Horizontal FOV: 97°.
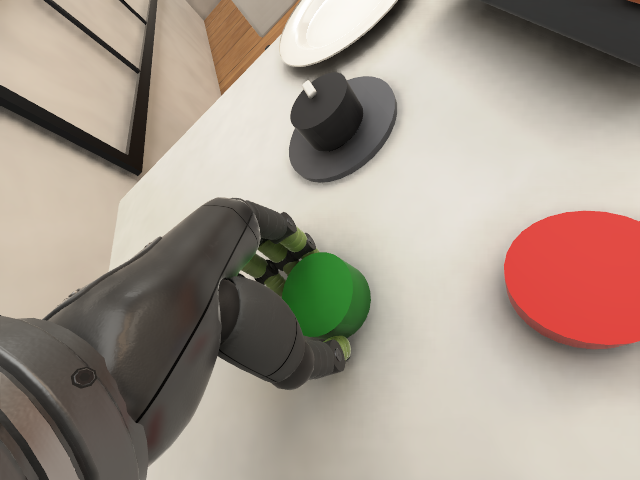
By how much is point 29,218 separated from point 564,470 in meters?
0.958

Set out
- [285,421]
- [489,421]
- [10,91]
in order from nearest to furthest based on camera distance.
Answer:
[489,421] < [285,421] < [10,91]

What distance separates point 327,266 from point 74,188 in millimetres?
942

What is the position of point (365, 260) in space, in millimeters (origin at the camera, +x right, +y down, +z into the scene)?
(32, 14, 197)

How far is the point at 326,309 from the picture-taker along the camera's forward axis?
169 millimetres

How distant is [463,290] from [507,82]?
5.65 inches

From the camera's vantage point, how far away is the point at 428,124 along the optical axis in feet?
0.686

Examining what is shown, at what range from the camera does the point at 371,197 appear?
213 millimetres

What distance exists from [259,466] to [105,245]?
2.671 ft

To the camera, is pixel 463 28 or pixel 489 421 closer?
pixel 489 421

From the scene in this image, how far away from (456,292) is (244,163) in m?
0.269

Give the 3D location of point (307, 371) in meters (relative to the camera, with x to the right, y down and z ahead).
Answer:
(-0.005, 0.056, 0.119)

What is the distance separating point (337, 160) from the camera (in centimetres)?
24.0

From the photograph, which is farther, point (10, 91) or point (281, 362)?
point (10, 91)

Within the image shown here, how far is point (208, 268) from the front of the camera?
0.092 m

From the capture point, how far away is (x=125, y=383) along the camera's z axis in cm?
6.0

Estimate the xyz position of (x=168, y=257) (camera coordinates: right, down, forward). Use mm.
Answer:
(-47, 5, 88)

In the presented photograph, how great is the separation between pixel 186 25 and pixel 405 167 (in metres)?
3.579

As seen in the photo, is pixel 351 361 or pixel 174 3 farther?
pixel 174 3

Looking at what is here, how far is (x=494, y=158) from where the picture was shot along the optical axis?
0.569ft

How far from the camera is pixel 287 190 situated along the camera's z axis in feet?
0.889

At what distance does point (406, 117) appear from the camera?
223mm

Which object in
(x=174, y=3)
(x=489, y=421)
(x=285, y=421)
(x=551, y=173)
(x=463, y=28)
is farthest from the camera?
(x=174, y=3)
